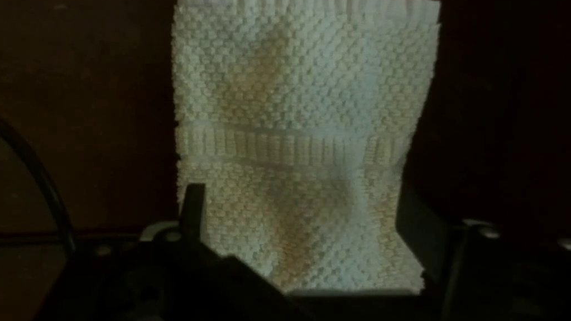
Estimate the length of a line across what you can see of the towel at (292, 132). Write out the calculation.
Actual size ~ 11.3 cm
Edges: (177, 125), (410, 140)
Size in pixels = sqrt((410 - 177)**2 + (140 - 125)**2) = 233 px
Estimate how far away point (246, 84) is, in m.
0.179
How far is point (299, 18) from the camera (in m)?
0.172
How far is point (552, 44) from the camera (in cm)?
21.1
